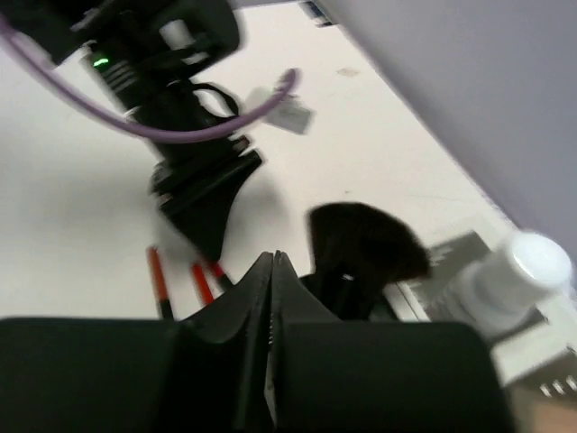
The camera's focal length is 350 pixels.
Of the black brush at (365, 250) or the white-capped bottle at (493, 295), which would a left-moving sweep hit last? The black brush
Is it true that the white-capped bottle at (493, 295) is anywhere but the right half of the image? No
